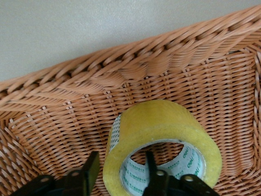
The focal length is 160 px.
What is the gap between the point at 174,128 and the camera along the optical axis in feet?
0.42

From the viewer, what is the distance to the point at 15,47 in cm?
15.2

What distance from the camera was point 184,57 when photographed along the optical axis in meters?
0.13

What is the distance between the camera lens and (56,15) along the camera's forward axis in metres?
0.14

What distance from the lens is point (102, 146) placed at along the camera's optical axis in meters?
0.19

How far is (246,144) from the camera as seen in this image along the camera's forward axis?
0.20 m

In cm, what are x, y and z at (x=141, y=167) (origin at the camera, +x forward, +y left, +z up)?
(19.7, -1.2, -8.5)

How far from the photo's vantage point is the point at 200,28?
3.89 inches

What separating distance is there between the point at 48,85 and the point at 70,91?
30mm

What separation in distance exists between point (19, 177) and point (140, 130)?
6.19 inches

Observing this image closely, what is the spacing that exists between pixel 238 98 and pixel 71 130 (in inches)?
7.67

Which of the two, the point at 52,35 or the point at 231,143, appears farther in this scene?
the point at 231,143

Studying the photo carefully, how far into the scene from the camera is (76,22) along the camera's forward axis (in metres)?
0.15

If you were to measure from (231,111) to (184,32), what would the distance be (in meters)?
0.13

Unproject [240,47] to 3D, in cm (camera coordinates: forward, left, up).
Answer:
(15.2, -10.5, 5.1)

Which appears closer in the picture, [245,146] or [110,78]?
[110,78]

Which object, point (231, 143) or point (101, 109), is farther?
point (231, 143)
